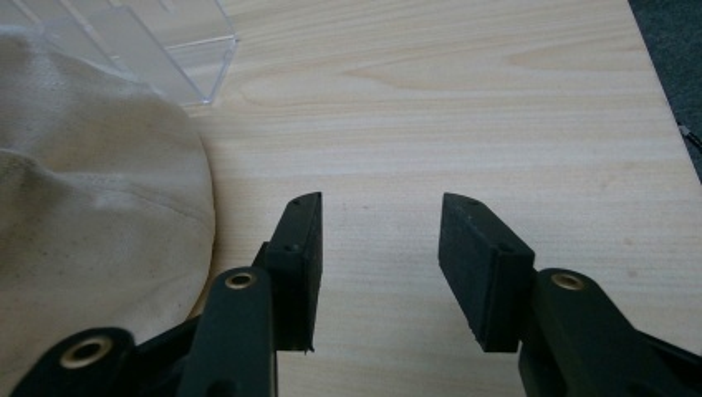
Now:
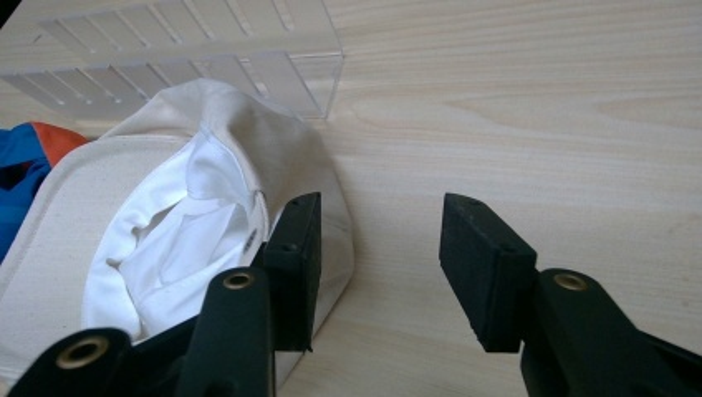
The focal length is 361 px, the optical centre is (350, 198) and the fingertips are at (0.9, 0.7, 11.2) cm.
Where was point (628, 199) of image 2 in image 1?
[551, 153]
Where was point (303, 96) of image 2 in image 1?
[182, 83]
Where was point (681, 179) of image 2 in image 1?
[608, 125]
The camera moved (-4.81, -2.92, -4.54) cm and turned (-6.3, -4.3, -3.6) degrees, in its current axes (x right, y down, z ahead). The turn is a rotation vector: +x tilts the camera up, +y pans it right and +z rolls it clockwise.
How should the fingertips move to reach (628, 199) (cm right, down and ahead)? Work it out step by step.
In image 1: (551, 153)
Lens distortion: small
Corrected for the turn = (551, 153) rotated by (6.3, 4.3, 3.6) degrees = (596, 123)
Disparity in y = 123 - 199 = -76 px
Pixels from centre = 123 - 198 = -75 px
Depth = (focal length * move down - pixels from centre * move ahead) / disparity = (361 * (-2.92) - (-75) * (-4.54)) / (-76) = (-1054.12 - 340.5) / (-76) = -1394.62 / (-76) = 18.4 cm
Right of the camera = (x - centre x) * depth / focal length = (628 - 350) * 18.4 / 361 = 14.2 cm
Down from the camera = (y - centre y) * depth / focal length = (199 - 198) * 18.4 / 361 = 0.1 cm
Offset = (right, down, depth) - fingertips = (14.2, 0.1, 18.4) - (0.9, 0.7, 11.2) = (13.3, -0.6, 7.2) cm
Would closing now pinch that exact spot? no
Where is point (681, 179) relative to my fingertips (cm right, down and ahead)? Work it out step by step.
In image 1: (608, 125)
Lens distortion: small
Corrected for the turn = (608, 125) rotated by (6.3, 4.3, 3.6) degrees = (665, 96)
Disparity in y = 96 - 179 = -83 px
Pixels from centre = 96 - 198 = -102 px
Depth = (focal length * move down - pixels from centre * move ahead) / disparity = (361 * (-2.92) - (-102) * (-4.54)) / (-83) = (-1054.12 - 463.08) / (-83) = -1517.2 / (-83) = 18.3 cm
Right of the camera ≈ 17.0 cm
Down from the camera ≈ -0.9 cm
Offset = (right, down, depth) - fingertips = (17.0, -0.9, 18.3) - (0.9, 0.7, 11.2) = (16.1, -1.6, 7.1) cm
Would closing now pinch that exact spot? no
